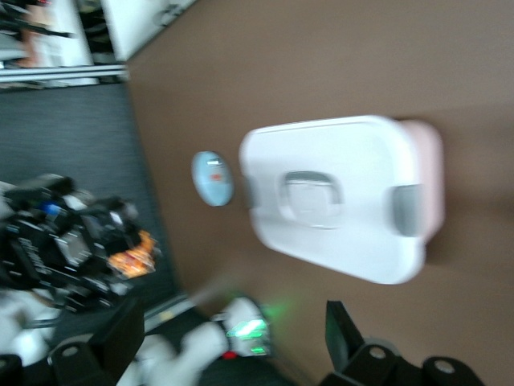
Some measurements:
Which way should the box @ (x=337, y=197) slide to get farther from the centre of the photo, left or right? right
Would the switch @ (x=132, y=253) be cut away before the middle if you cropped the photo bit by bit from its right side? no
